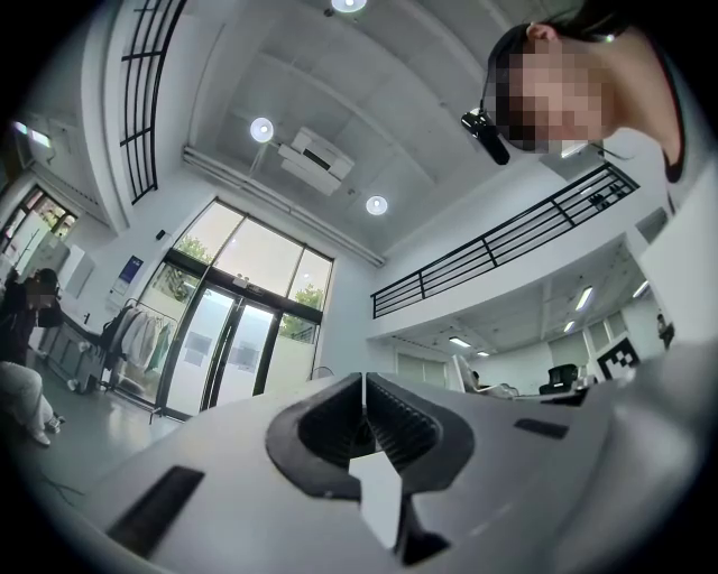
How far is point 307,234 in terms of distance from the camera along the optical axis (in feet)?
14.384

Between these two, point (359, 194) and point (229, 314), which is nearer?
point (229, 314)

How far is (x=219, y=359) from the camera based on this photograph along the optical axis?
92.50 inches

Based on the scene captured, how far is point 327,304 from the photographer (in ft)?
13.514

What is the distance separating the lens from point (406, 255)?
15.631 feet

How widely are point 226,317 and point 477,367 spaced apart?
897.4 centimetres

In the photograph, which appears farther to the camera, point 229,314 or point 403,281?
point 403,281

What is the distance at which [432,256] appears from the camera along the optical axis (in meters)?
3.968

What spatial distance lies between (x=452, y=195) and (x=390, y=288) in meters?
3.134

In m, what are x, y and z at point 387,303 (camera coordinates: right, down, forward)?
(0.711, 0.437, 4.508)

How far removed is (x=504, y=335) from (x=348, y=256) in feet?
18.397

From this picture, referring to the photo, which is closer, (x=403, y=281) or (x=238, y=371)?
(x=238, y=371)

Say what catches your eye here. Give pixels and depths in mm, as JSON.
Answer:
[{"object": "black-railed gallery", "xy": [504, 241], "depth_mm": 2729}]

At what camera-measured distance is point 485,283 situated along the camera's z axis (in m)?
2.577

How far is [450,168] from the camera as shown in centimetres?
394.1

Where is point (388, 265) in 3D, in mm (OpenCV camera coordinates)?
(864, -696, 5242)

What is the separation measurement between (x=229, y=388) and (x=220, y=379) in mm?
223

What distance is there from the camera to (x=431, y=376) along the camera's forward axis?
568.6cm
